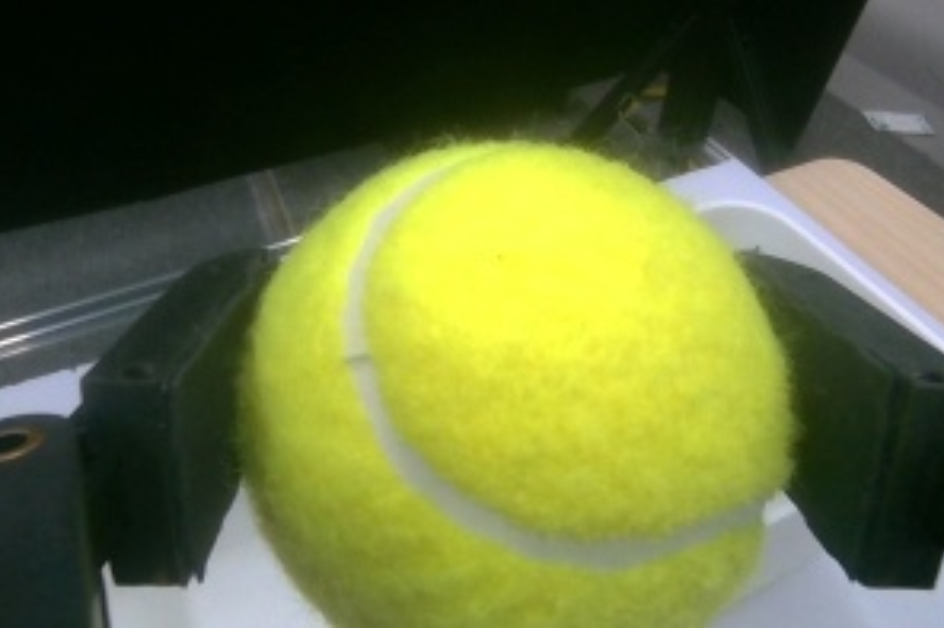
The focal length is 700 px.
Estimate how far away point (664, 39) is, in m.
1.385
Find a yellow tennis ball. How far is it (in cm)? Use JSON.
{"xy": [515, 390], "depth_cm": 6.5}
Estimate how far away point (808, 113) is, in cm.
134.9
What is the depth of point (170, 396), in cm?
6.6
